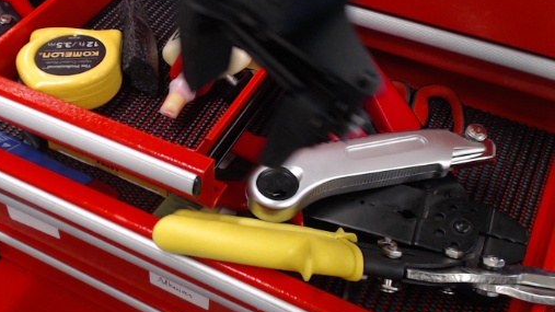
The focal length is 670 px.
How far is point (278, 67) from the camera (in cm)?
25.0
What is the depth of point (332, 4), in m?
0.24
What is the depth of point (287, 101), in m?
0.24
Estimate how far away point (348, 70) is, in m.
0.23
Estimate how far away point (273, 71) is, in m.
0.25
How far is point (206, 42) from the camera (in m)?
0.28
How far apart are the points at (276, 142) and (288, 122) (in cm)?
1.7
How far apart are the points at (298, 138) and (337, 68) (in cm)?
3.3
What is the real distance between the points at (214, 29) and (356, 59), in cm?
7.1
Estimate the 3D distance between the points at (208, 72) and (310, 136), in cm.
7.1
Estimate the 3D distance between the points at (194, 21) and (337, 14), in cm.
5.6
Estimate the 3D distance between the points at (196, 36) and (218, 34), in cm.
1.5
